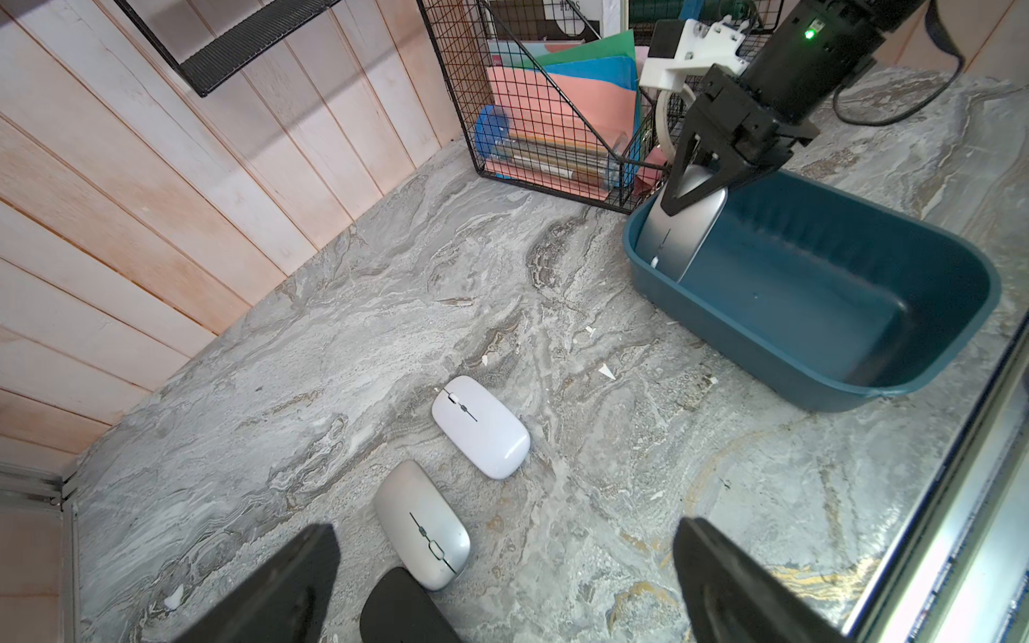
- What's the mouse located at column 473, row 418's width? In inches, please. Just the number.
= 2.2
